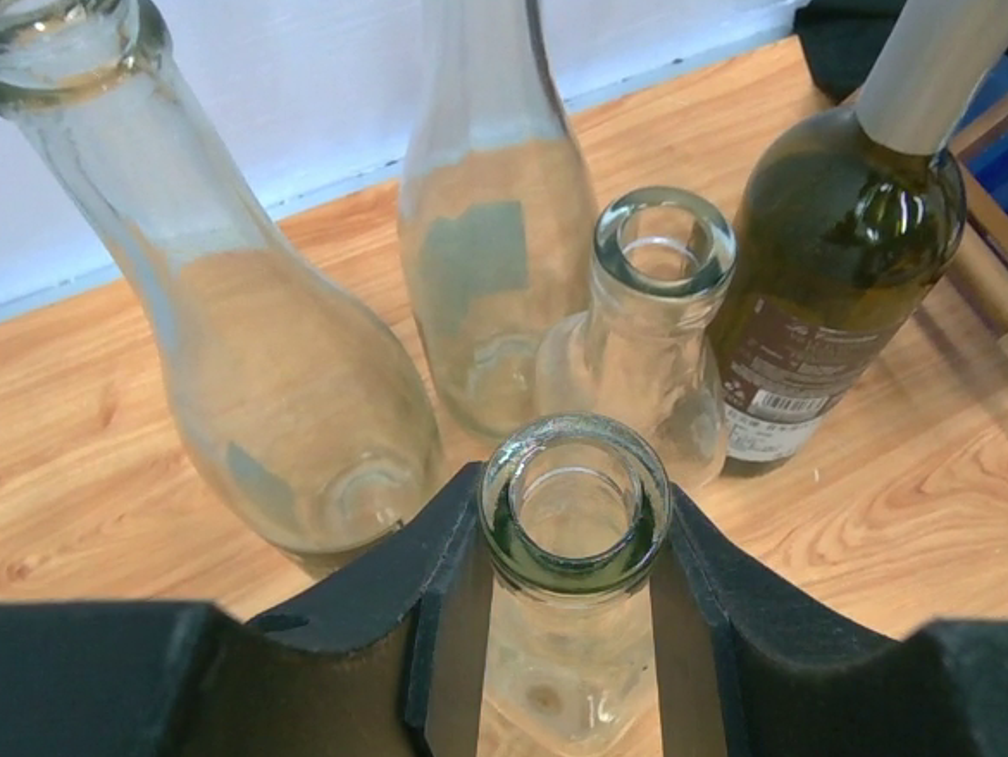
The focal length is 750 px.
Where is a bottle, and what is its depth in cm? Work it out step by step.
Pixel: (853, 211)
Opposite edges: (750, 178), (955, 249)
Apparent size = √((955 − 750)² + (249 − 178)²) = 217 px
True size ≈ 7.0 cm
Distance from the camera = focal length × true size ÷ apparent size = 750 × 7.0 ÷ 217 = 24.2 cm
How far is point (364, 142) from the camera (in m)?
0.479
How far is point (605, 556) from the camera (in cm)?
11.9
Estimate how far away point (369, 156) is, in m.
0.490
